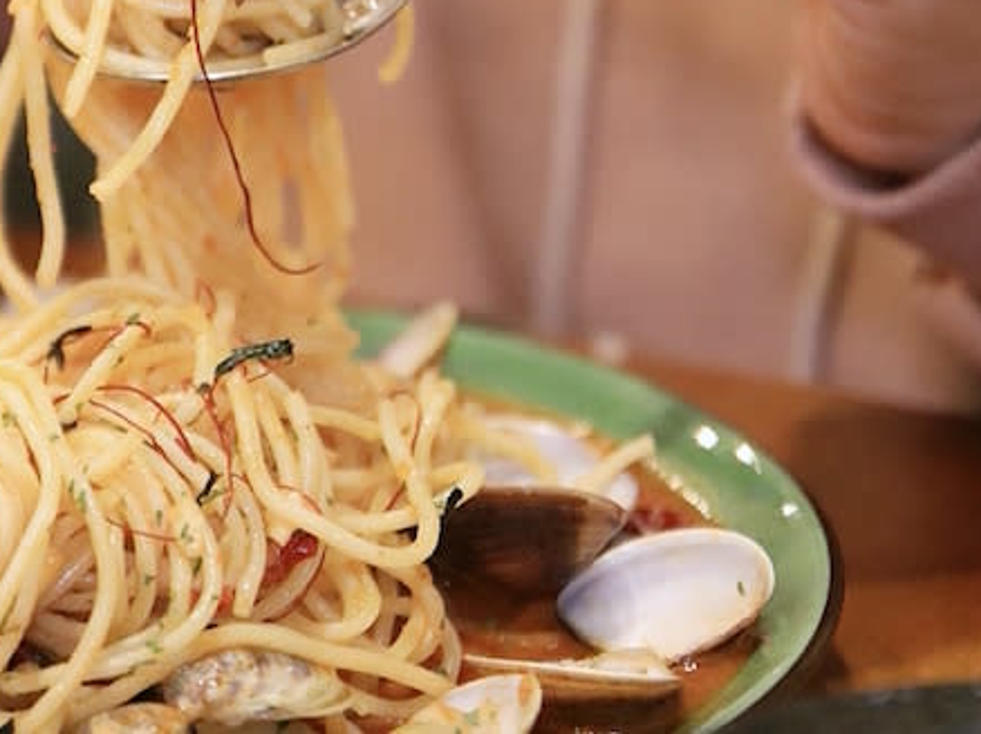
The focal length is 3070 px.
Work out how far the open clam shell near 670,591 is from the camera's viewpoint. 43.6 cm
